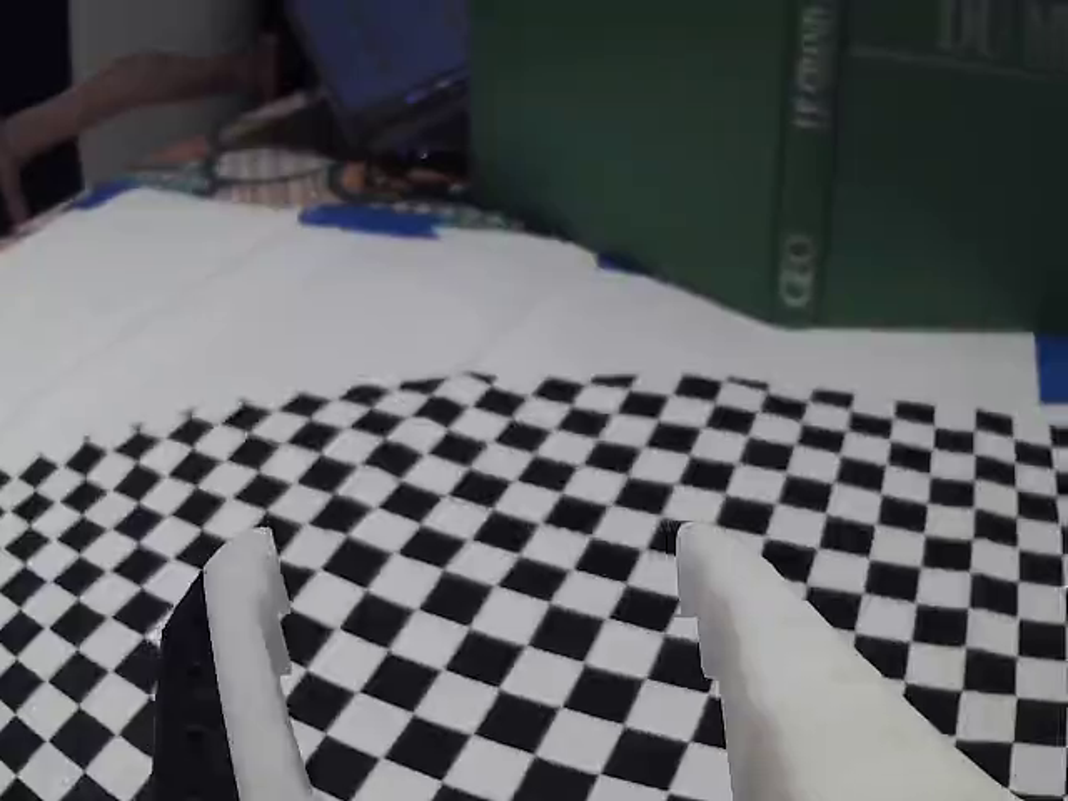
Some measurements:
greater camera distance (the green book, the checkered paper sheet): green book
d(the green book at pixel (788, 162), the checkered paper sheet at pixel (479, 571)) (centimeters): 25
